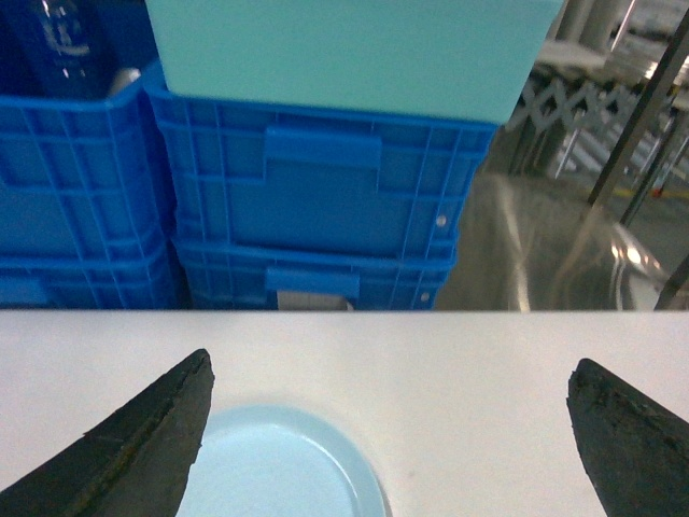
What advance is still needed to bring the fingertips level with the crate at <269, 177>? Answer: Approximately 12.8in.
what's the side-to-side gap from the fingers to the crate at <269, 177> Answer: Left 3.6in.
